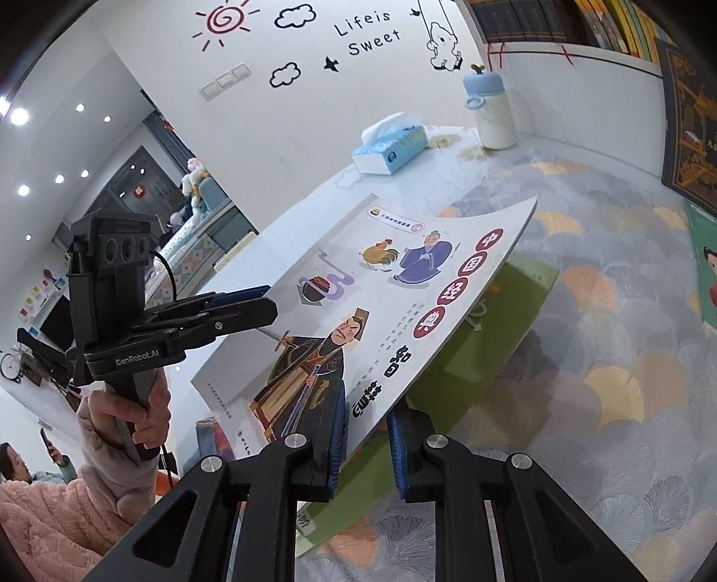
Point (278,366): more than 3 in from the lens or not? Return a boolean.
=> True
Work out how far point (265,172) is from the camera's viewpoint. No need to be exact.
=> 1.22 m
